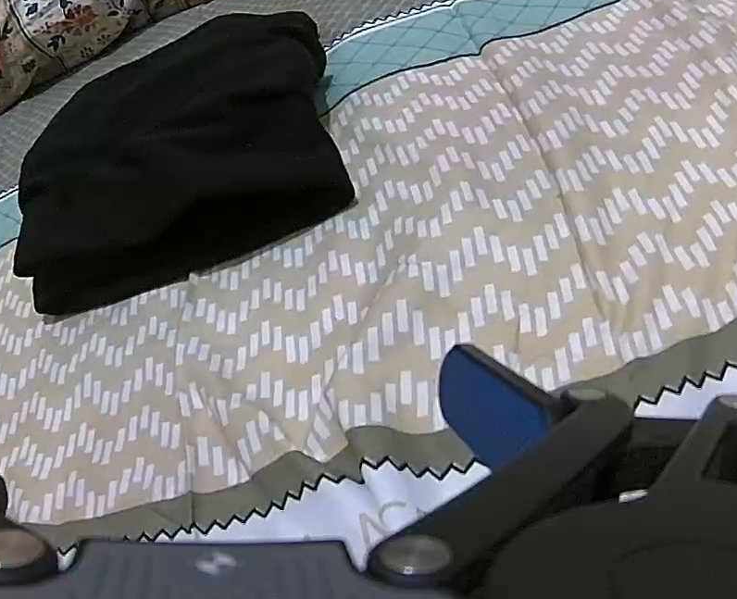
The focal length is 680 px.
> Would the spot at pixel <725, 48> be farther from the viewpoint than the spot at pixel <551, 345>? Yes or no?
Yes
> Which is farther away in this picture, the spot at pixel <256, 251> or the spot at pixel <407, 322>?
The spot at pixel <256, 251>
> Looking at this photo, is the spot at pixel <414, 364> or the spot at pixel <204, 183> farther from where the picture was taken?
The spot at pixel <204, 183>
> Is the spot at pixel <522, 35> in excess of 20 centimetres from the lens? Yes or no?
Yes
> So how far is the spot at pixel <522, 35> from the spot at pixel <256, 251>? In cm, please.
22.8 centimetres
